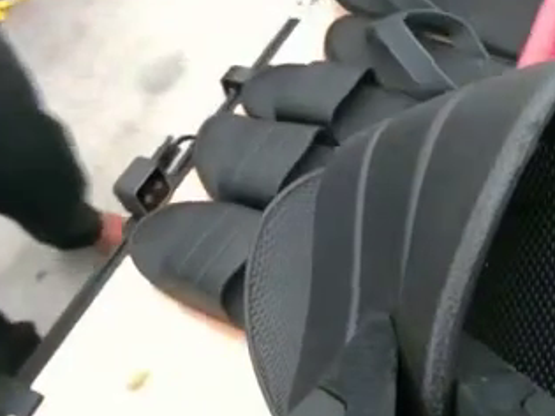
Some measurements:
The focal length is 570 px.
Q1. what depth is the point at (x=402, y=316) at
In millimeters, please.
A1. approx. 94 millimeters

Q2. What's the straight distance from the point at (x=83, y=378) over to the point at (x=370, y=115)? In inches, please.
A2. approx. 15.3 inches

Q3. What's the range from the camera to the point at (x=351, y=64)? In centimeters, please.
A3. approx. 67.7 centimeters

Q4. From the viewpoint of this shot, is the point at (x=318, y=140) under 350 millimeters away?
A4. nope

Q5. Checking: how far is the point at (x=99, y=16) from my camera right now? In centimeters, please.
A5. approx. 216.4 centimeters

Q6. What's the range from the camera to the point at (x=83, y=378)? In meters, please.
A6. approx. 0.522 meters

